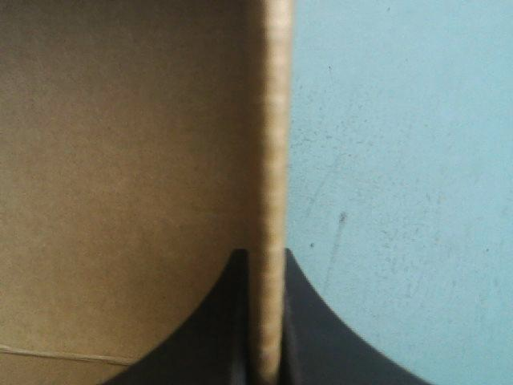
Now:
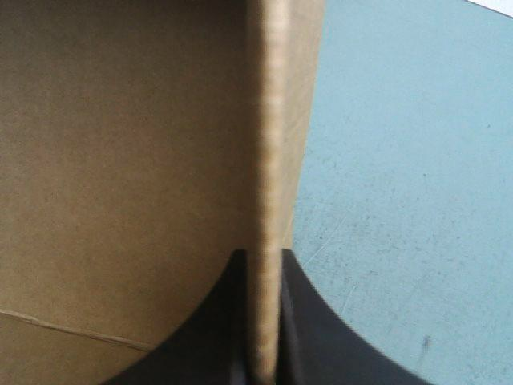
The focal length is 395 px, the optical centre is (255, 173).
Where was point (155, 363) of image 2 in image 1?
on the gripper
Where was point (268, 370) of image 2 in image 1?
moved
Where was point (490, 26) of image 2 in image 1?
out of view
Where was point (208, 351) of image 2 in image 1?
on the gripper
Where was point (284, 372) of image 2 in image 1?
on the gripper
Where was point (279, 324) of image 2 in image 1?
on the gripper
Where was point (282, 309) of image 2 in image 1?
on the gripper
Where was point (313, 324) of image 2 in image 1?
on the gripper
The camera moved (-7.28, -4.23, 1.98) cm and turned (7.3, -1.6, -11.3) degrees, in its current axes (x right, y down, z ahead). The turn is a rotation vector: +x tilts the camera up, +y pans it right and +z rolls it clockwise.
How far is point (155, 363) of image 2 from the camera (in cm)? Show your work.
Same point in image 1: it moves with the camera, so can't triangulate
Depth ≈ 6.5 cm
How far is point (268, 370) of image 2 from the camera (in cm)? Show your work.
Same point in image 1: it moved, so can't triangulate
Depth ≈ 8.1 cm
